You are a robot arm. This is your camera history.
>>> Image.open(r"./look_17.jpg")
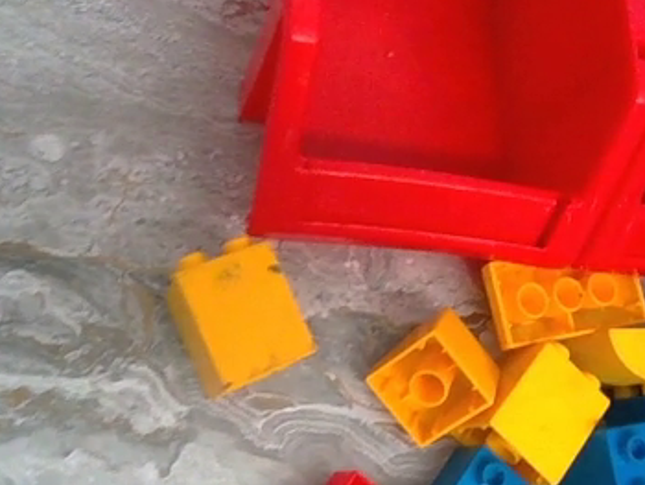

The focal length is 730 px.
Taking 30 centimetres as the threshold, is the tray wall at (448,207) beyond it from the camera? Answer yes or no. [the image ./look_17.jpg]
no
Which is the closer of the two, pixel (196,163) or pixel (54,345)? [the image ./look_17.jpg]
That's pixel (54,345).
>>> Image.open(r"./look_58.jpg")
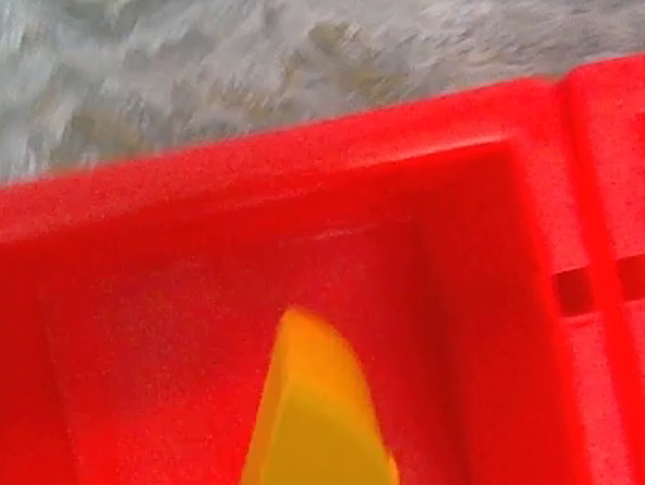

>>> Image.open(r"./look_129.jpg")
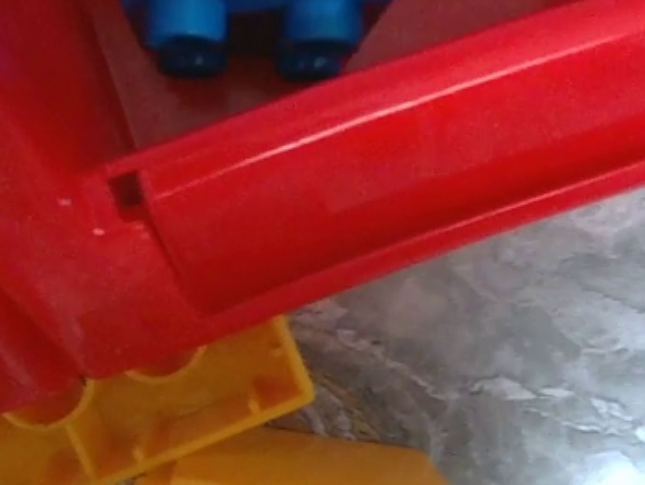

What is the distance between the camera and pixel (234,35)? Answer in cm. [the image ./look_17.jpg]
28.4 centimetres from the camera.
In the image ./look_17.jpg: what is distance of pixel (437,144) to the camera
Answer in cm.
It's 29.5 centimetres away.
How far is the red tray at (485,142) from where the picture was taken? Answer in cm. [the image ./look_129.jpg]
Depth: 7.4 centimetres.
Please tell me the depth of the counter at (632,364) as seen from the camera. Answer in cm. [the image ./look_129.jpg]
Maybe 12.1 centimetres.
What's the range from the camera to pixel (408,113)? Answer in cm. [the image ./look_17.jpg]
Approximately 29.5 centimetres.
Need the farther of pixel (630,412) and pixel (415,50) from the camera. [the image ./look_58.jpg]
It's pixel (415,50).
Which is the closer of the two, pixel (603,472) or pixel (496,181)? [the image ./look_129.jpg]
Pixel (496,181) is the nearer one.
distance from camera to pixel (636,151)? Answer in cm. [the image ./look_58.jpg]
That's 11.5 centimetres.
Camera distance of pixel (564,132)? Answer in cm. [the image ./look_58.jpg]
Roughly 11.6 centimetres from the viewpoint.
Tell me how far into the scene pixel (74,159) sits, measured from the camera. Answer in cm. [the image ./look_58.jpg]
Maybe 18.8 centimetres.
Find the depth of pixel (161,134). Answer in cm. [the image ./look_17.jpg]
That's 26.2 centimetres.
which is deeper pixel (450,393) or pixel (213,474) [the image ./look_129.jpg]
It's pixel (450,393).
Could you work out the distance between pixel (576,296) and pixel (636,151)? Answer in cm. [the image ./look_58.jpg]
approx 2.4 centimetres
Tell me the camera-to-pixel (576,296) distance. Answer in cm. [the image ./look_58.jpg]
11.3 centimetres from the camera.
